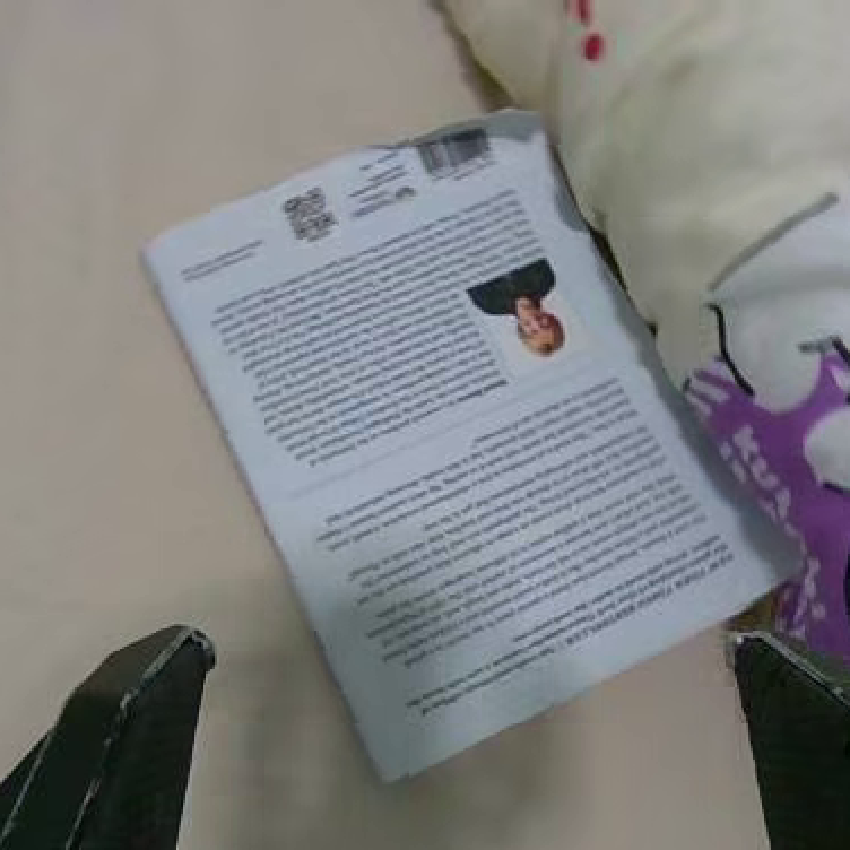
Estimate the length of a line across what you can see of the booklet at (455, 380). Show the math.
True span ≈ 19.7 cm
Edge pixels: (353, 154), (593, 683)
Apparent span = √((593 − 353)² + (683 − 154)²) = 581 px
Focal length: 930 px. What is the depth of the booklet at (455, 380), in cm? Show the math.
Depth = focal length × true span ÷ apparent span = 930 × 19.7 ÷ 581 = 31.5 cm
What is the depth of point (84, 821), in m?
0.07
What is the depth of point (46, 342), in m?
0.30
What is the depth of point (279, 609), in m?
0.28
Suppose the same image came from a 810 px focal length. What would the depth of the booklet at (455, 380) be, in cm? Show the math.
Depth = focal length × true span ÷ apparent span = 810 × 19.7 ÷ 581 = 27.5 cm
